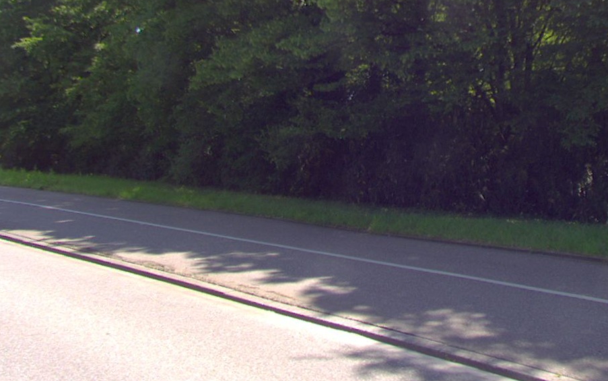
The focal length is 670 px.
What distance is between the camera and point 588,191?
48.2 ft

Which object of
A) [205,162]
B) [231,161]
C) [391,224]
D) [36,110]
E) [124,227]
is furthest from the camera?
[36,110]

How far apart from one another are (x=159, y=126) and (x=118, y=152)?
19.2 ft

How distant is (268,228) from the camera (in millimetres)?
12408

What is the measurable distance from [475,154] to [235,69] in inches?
288

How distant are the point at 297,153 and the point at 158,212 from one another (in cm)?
692

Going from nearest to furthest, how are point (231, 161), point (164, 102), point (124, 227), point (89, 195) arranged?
1. point (124, 227)
2. point (89, 195)
3. point (231, 161)
4. point (164, 102)

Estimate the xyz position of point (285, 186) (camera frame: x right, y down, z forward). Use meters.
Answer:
(-0.53, -0.15, 22.20)

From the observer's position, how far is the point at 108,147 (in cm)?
3825

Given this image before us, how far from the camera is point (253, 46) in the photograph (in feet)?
51.0

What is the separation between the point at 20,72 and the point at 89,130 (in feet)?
55.3

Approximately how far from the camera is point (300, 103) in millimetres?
19362

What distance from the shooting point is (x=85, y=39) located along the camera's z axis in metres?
39.4

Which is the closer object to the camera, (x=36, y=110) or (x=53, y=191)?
(x=53, y=191)

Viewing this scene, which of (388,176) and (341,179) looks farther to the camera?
(341,179)

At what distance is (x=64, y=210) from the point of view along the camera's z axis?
54.3 ft

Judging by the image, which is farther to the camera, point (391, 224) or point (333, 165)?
point (333, 165)

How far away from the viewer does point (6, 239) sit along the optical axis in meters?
12.3

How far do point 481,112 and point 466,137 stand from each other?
2732 millimetres

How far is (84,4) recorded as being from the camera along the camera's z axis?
3749 centimetres

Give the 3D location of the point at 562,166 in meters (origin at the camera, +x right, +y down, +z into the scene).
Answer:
(6.45, -0.55, 16.10)

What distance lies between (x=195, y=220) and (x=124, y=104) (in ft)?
62.7

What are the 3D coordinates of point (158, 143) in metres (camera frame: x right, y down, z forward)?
(-6.11, -2.01, 29.92)
